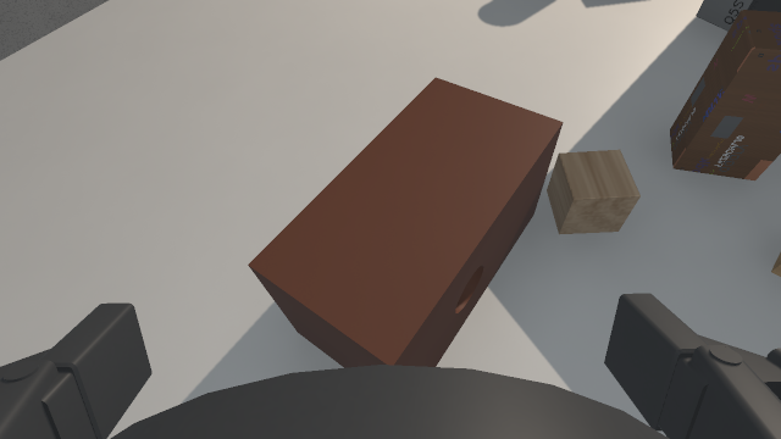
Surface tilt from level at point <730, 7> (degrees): 90°
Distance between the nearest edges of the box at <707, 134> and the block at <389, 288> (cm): 8 centimeters
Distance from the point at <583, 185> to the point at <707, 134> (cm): 7 centimeters
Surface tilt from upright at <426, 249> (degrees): 90°
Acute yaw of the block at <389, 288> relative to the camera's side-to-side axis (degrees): 54°
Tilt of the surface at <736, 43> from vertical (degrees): 0°
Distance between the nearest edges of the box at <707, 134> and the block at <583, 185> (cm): 4 centimeters
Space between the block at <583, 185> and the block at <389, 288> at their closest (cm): 1 centimeter
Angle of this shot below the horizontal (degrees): 54°
